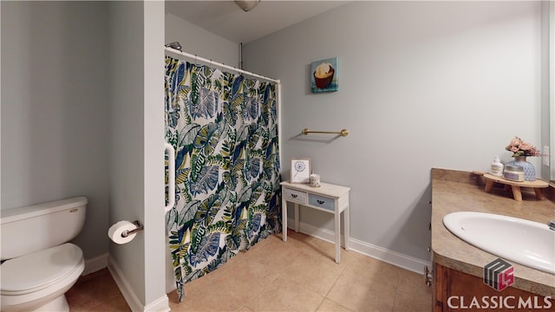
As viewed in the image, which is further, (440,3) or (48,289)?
(440,3)

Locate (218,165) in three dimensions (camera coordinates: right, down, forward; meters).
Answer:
(-0.53, 0.09, 1.85)

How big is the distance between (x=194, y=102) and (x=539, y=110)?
92.9 inches

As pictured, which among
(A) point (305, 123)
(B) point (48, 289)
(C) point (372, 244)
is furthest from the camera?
(A) point (305, 123)

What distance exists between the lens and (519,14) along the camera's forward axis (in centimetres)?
136

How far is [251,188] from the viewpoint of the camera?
87.2 inches

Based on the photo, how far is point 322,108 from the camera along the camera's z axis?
2242mm

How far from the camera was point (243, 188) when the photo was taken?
2125mm

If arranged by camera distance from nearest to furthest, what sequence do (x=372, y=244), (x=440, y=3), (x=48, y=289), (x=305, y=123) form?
(x=48, y=289) → (x=440, y=3) → (x=372, y=244) → (x=305, y=123)

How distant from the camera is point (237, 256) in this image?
2020 millimetres

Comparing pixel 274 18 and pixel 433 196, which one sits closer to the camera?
pixel 433 196

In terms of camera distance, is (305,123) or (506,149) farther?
(305,123)

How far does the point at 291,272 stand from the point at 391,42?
218 cm

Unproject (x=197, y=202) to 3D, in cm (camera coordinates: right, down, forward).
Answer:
(-65, 38, 170)

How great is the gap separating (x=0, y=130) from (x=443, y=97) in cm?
316

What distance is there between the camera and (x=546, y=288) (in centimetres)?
54

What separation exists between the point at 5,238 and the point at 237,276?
4.99ft

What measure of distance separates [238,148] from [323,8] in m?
1.66

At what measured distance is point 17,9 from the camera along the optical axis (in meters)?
1.42

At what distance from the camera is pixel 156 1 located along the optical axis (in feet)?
4.09

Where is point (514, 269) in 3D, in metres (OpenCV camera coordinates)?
(0.68, 0.32, 0.59)

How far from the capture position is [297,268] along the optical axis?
186cm

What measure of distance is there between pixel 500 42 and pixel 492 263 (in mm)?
1607
